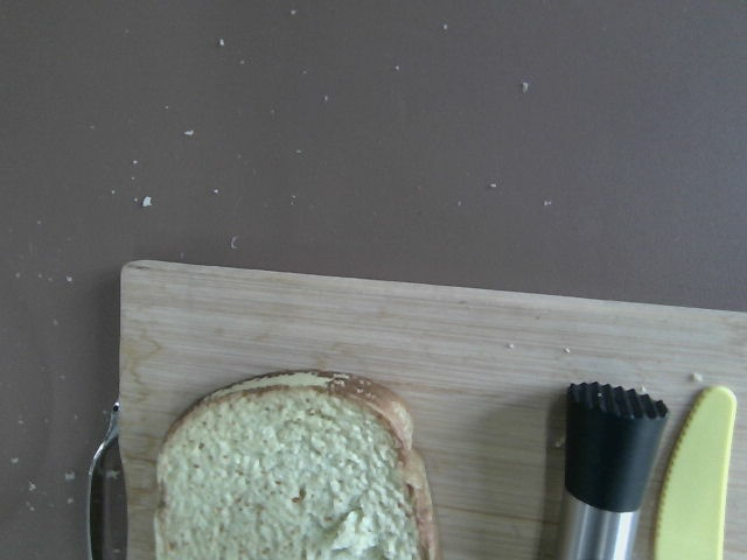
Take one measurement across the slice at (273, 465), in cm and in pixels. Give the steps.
Actual size ~ 10.7 cm
Opposite edges: (155, 465), (423, 465)
Apparent size = 423 - 155 = 268 px
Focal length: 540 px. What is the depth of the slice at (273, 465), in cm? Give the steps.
Distance from the camera = focal length * actual size / apparent size = 540 * 10.7 / 268 = 21.6 cm
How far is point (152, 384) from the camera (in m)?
0.226
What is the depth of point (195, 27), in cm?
22.9
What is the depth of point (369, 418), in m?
0.200
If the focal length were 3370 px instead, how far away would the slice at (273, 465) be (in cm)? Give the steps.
Distance from the camera = focal length * actual size / apparent size = 3370 * 10.7 / 268 = 134.5 cm
